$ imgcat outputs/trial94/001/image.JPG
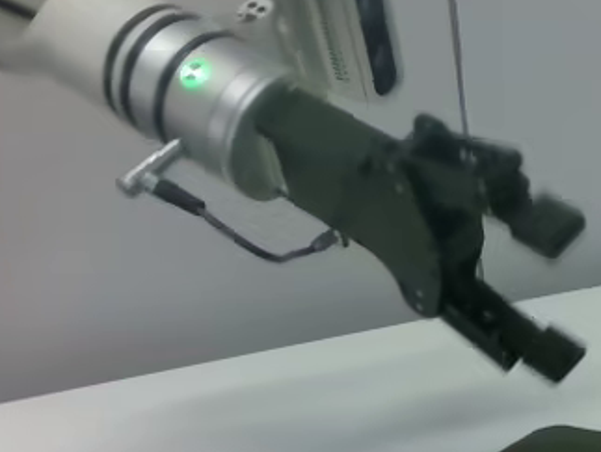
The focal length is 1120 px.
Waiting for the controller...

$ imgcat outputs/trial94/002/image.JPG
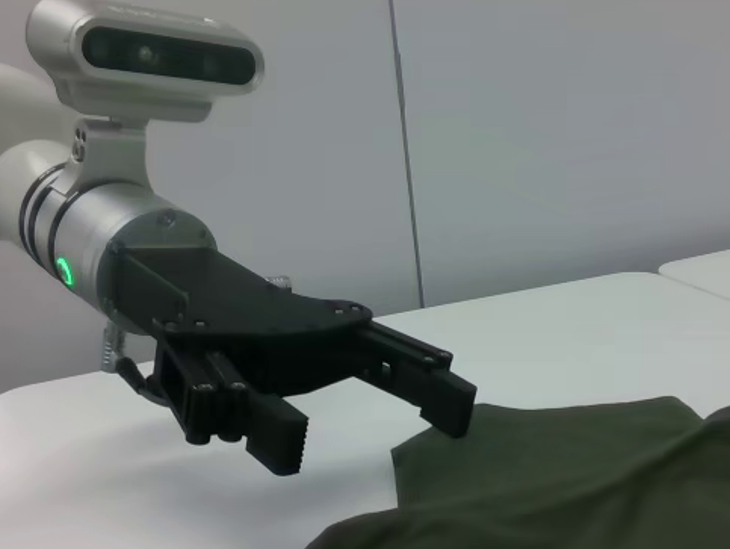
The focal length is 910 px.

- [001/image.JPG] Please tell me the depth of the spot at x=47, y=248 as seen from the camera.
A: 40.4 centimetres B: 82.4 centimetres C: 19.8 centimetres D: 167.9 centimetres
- B
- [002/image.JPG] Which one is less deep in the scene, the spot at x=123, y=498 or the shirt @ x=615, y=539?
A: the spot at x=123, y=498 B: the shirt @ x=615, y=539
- B
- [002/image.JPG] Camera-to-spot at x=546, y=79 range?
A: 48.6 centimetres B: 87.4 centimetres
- B
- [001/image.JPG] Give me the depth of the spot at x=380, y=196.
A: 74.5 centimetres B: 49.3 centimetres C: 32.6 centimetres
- B
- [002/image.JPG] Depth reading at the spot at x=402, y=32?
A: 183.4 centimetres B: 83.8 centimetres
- B
